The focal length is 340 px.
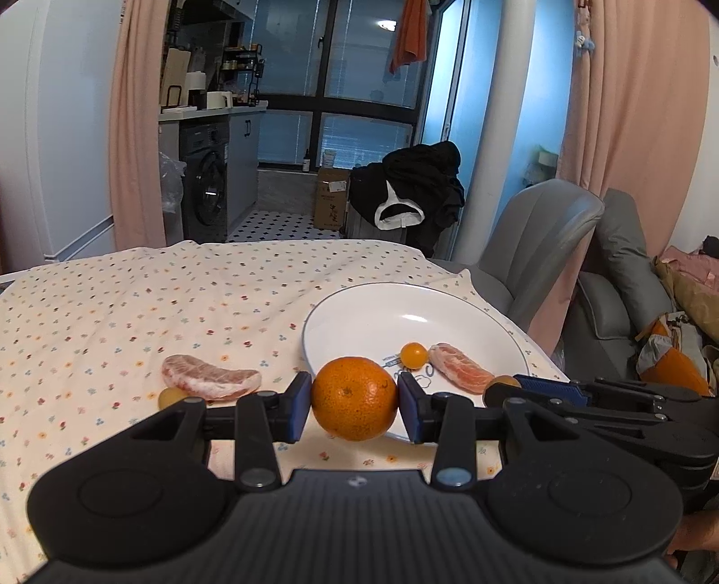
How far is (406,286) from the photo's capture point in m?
0.368

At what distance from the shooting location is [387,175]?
3.796ft

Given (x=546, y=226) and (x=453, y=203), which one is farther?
(x=453, y=203)

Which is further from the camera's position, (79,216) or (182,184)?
(182,184)

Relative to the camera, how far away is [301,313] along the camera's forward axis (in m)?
0.360

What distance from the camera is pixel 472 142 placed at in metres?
1.356

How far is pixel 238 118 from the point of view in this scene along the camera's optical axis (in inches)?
73.55

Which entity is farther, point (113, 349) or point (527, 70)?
point (527, 70)

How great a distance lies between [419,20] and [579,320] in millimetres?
1827

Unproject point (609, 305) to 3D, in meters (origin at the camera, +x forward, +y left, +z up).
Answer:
(1.005, -0.960, -0.016)

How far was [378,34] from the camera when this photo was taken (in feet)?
6.609

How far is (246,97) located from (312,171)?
83.3 centimetres

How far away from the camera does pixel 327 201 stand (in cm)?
239.3

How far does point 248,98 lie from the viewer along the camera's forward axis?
2.151 m

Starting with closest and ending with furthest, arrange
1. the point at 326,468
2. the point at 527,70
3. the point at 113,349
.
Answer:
the point at 326,468 < the point at 113,349 < the point at 527,70

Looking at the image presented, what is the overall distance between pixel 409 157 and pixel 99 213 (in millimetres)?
1132

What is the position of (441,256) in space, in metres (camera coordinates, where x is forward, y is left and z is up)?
(1.369, -0.356, 0.186)

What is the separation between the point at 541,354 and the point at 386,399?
0.979ft

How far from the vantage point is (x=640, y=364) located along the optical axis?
78.7 cm

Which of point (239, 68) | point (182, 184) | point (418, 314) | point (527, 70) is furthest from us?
point (239, 68)

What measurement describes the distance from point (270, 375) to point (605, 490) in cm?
26.7

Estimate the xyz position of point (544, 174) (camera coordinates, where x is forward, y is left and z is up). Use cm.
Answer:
(110.3, -74.3, 49.7)

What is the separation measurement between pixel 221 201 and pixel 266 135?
3.251 feet
